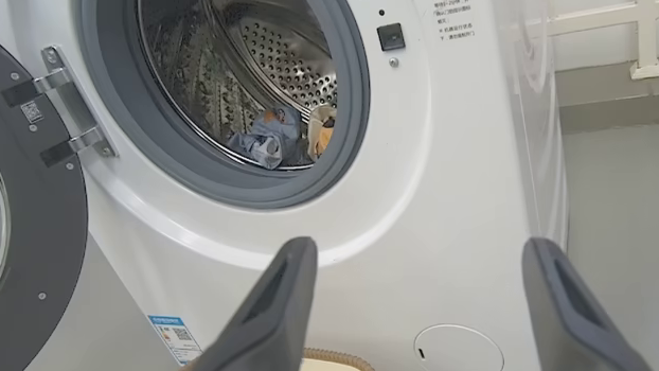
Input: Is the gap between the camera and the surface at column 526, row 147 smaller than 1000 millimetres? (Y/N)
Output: Y
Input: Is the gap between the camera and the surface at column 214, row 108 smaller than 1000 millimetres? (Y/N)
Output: Y
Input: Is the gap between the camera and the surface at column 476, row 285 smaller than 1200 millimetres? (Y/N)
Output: Y
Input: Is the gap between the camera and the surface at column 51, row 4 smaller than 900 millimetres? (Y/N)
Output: Y
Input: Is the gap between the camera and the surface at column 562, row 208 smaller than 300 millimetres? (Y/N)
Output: N
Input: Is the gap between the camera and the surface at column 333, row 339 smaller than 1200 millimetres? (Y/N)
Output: Y
